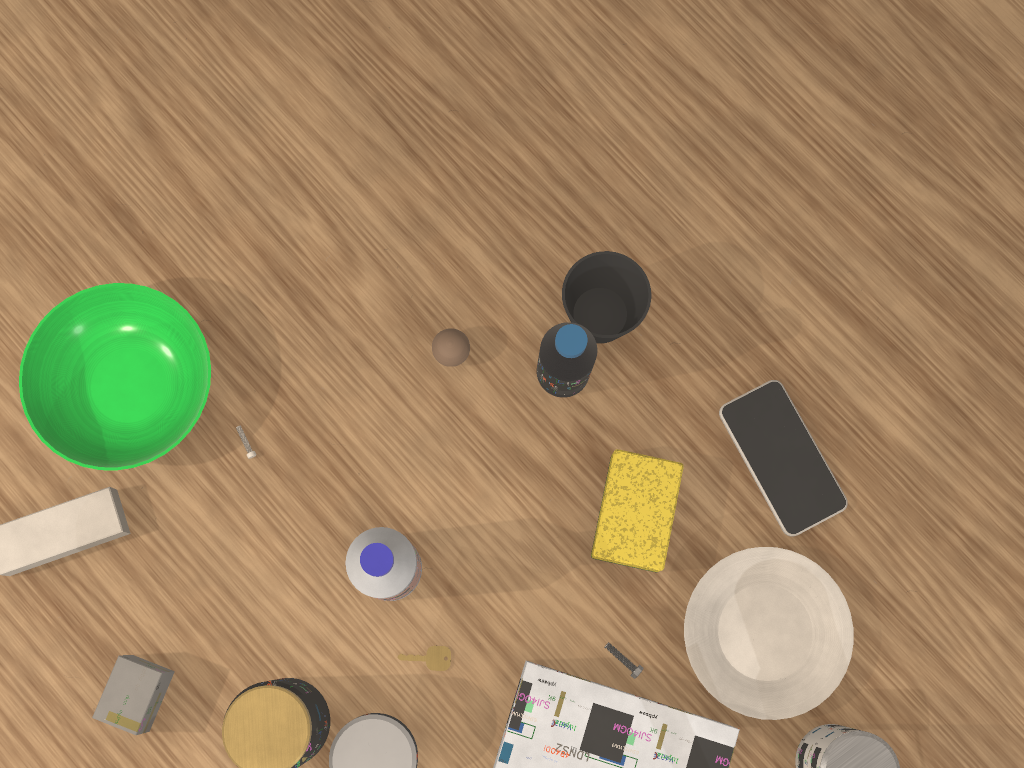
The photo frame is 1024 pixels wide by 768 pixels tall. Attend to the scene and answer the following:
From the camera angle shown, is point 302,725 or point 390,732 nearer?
point 302,725

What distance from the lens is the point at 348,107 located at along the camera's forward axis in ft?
4.74

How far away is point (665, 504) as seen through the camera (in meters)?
1.33

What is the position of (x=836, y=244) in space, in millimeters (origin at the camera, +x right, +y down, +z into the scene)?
(347, -149, 1424)

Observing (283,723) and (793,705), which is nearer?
(283,723)

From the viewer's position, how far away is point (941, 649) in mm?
1346

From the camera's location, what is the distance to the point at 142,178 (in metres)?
1.43

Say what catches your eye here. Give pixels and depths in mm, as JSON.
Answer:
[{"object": "bowl", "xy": [115, 376], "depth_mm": 1382}, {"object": "cup", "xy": [606, 295], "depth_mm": 1406}]

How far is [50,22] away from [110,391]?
42.2 centimetres

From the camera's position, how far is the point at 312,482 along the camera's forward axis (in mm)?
1368

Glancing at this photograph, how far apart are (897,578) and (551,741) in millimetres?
395

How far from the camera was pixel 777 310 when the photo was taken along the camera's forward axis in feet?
4.62

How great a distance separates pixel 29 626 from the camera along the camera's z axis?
1.34 m

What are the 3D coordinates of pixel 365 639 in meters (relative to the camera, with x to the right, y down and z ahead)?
(-0.147, 0.257, 1.339)

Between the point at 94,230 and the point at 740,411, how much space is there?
2.324ft

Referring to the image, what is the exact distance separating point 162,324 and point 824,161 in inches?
28.58

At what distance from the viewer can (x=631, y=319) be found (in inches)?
54.10

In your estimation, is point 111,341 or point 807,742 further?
point 111,341
